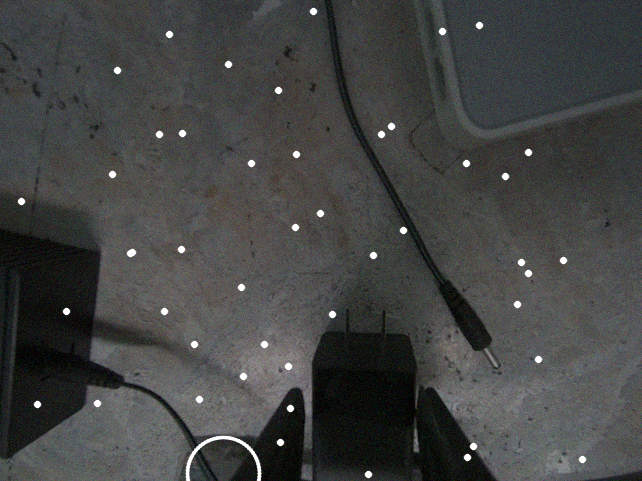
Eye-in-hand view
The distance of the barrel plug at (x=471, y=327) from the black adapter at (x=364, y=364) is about 1.8 inches.
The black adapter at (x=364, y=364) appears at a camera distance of 3.8 inches.
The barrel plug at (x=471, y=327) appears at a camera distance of 4.3 inches.
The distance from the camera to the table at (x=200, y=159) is 4.8 inches.
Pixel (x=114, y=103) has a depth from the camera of 4.9 inches.
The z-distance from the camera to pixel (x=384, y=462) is 3.7 inches.
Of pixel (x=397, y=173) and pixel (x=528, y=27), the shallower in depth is pixel (x=528, y=27).
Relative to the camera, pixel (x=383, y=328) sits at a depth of 4.6 inches.
